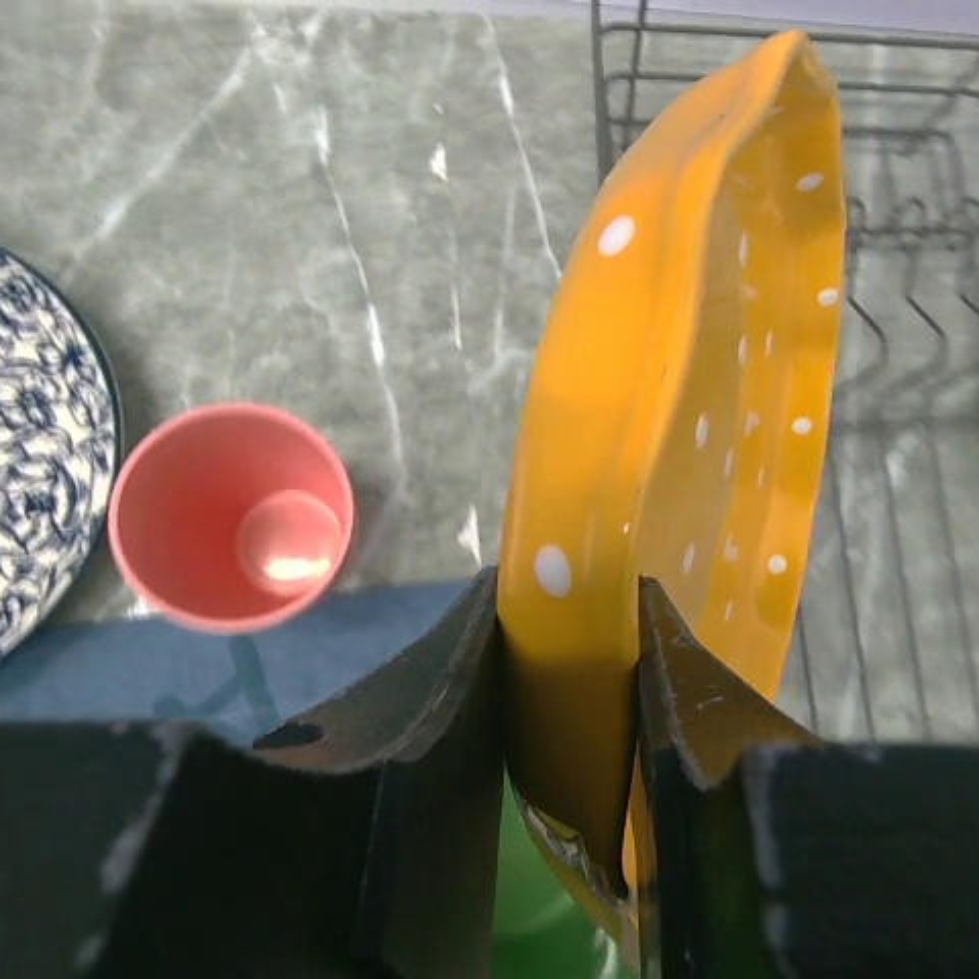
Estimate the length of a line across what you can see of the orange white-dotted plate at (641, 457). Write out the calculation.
True size ≈ 12.2 cm
Edges: (604, 883), (729, 68)
Size in pixels = √((729 - 604)² + (883 - 68)²) = 825 px
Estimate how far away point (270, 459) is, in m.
0.32
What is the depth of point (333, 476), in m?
0.29
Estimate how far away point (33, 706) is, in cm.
33.5
